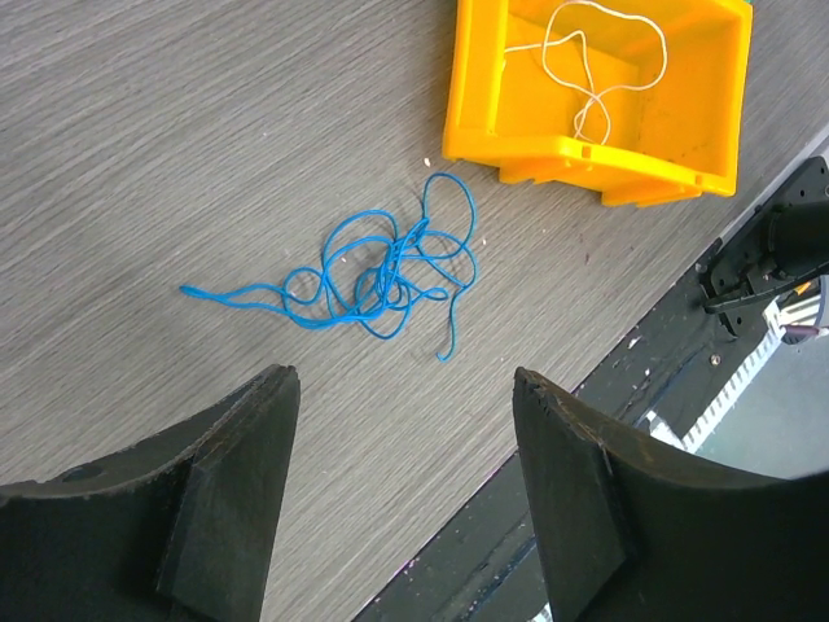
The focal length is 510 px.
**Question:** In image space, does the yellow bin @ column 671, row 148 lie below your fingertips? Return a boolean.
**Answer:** false

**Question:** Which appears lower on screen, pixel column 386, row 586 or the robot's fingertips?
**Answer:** pixel column 386, row 586

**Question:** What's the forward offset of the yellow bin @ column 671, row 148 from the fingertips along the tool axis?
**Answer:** roughly 223 mm

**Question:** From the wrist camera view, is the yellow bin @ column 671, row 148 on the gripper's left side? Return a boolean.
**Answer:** false

